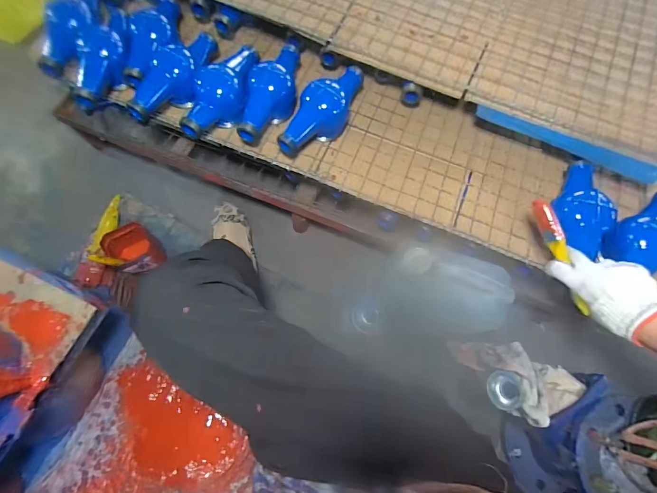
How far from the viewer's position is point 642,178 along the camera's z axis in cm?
57.2

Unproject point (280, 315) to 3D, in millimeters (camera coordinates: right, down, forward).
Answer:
(-109, 156, 770)

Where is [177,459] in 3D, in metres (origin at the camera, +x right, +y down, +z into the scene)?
(-0.283, 0.399, 0.637)

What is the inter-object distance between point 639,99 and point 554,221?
0.317 metres

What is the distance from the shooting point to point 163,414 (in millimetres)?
655

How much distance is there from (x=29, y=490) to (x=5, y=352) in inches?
13.71

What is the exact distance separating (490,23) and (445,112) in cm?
17.3

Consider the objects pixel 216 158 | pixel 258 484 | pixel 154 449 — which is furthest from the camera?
pixel 216 158

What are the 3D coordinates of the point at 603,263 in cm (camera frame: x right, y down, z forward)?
(38.5, 2.4, 47.5)

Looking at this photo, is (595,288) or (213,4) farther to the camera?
(213,4)

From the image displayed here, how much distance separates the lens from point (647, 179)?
569mm

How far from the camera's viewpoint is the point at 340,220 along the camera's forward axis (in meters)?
0.736

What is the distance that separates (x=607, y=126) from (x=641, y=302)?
1.073 ft

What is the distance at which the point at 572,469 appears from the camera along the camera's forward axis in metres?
0.486

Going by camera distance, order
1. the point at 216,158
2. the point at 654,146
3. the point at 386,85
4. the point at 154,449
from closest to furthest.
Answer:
the point at 654,146 < the point at 154,449 < the point at 386,85 < the point at 216,158

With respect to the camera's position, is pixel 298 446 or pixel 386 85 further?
pixel 386 85

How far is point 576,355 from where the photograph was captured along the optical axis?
28.47 inches

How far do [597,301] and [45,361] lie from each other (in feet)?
2.468

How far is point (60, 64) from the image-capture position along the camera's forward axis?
0.616 meters

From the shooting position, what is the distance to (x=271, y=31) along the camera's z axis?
2.457 feet

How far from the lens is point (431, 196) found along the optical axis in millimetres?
633

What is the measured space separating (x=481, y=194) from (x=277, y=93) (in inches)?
16.67
